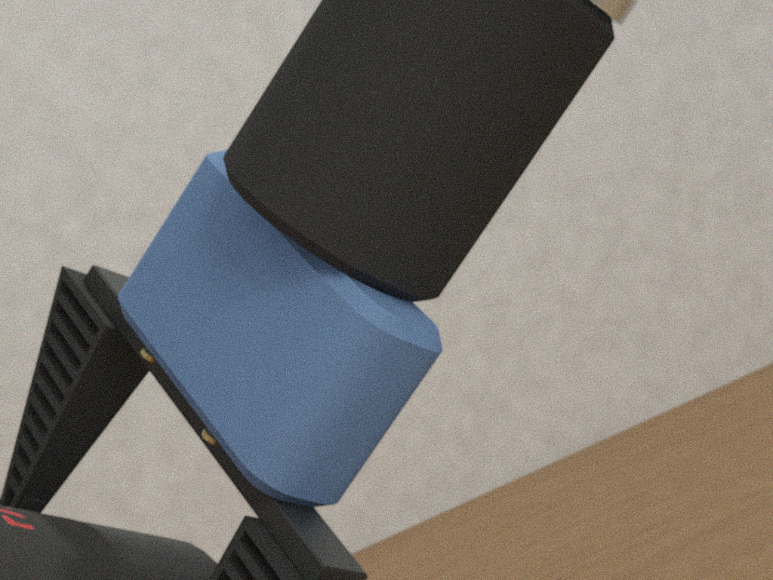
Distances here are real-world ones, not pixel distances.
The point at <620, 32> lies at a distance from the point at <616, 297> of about 72.0 centimeters.
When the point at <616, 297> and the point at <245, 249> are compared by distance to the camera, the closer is the point at <245, 249>.
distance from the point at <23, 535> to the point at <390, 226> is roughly 11.5 centimeters
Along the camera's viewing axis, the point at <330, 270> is 31.3 centimeters out.
